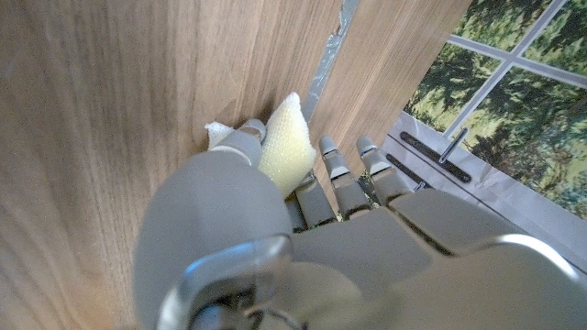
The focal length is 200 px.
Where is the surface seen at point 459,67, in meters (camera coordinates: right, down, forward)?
(0.261, -0.144, 0.312)

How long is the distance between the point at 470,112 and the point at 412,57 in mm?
126

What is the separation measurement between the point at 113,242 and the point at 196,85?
0.403 feet

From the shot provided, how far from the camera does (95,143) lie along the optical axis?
0.353 feet

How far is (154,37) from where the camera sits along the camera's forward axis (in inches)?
3.87

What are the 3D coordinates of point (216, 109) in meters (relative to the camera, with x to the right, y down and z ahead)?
(-0.050, -0.038, 0.140)

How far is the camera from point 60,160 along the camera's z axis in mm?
103

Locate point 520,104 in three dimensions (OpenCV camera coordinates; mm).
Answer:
(306, -79, 270)

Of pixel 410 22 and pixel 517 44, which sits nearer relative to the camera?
pixel 410 22

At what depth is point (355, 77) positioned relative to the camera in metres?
0.222

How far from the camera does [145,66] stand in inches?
4.03

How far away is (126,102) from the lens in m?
0.106

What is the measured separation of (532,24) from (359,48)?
0.251 meters

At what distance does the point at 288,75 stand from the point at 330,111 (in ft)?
0.266

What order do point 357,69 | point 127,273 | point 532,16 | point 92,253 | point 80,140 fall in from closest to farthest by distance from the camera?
point 80,140
point 92,253
point 127,273
point 357,69
point 532,16

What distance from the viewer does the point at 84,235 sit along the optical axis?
13.3 centimetres

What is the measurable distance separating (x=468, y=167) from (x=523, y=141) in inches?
2.50

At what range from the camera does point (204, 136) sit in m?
0.147

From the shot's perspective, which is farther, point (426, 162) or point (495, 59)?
point (426, 162)

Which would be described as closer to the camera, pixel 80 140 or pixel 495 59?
pixel 80 140

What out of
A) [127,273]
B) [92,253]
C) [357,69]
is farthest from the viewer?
[357,69]

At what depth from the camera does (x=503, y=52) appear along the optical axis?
27.8cm

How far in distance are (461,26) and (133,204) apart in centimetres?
46.1
